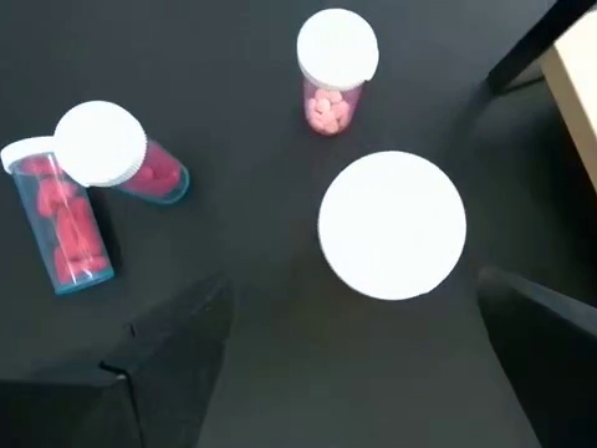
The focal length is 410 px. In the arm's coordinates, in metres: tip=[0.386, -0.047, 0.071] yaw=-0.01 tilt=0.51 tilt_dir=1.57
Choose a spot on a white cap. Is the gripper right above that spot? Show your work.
White cap: pixel (336, 41)
Spot straight below the gripper: (362, 291)
Gap right in the image ≈ -0.009 m
Gap up in the image ≈ 0.079 m
Image right, in the arm's axes = (cos(yaw), sin(yaw)) = (cos(-0.01), sin(-0.01)) = (1.000, -0.010)
Image up, in the arm's axes = (-sin(yaw), cos(yaw)) = (0.010, 1.000)
Move = gap right × image right + gap up × image up = -0.009 × (1.000, -0.010) + 0.079 × (0.010, 1.000) = (-0.008, 0.079) m
New position = tip + move = (0.386, -0.047) + (-0.008, 0.079) = (0.378, 0.032) m
Length of the move = √((-0.008)² + 0.079²) = 0.079 m
Lined up (within 0.02 m)? 0.079 ≥ 0.02, so no
